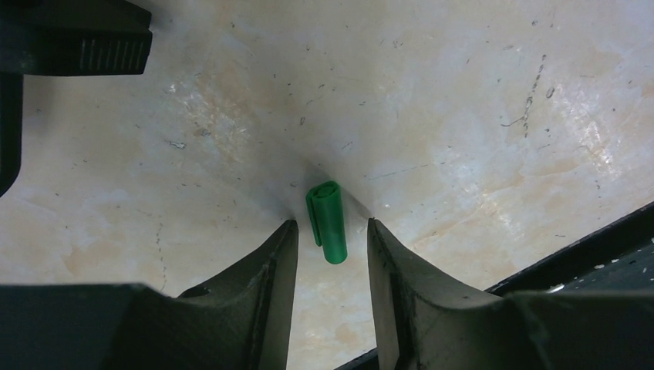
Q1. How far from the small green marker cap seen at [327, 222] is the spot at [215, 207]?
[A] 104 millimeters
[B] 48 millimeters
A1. B

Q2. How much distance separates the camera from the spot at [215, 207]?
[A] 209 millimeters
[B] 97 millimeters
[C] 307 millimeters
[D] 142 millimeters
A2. D

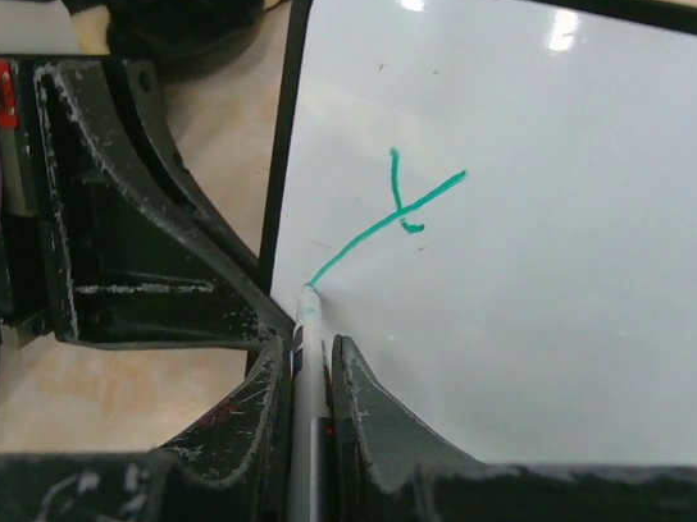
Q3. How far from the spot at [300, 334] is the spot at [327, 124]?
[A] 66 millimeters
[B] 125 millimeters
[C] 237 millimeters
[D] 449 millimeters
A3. A

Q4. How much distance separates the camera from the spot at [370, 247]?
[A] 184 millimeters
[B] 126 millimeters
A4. A

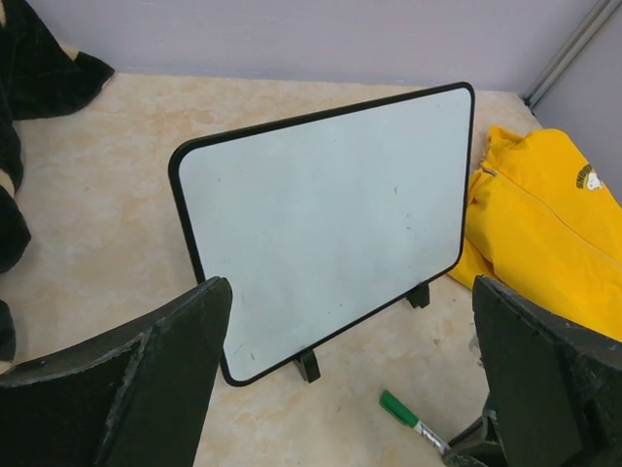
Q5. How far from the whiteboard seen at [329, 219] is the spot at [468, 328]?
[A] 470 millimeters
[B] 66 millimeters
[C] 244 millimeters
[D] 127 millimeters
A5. C

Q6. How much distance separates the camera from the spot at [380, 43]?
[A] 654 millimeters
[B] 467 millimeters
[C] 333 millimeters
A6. A

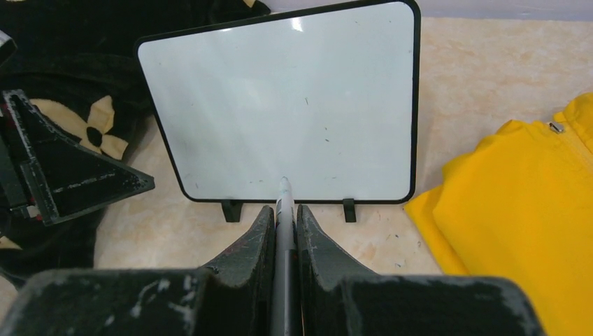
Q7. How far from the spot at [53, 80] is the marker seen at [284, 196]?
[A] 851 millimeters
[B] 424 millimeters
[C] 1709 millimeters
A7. B

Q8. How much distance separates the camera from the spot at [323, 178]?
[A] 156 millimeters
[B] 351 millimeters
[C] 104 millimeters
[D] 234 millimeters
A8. B

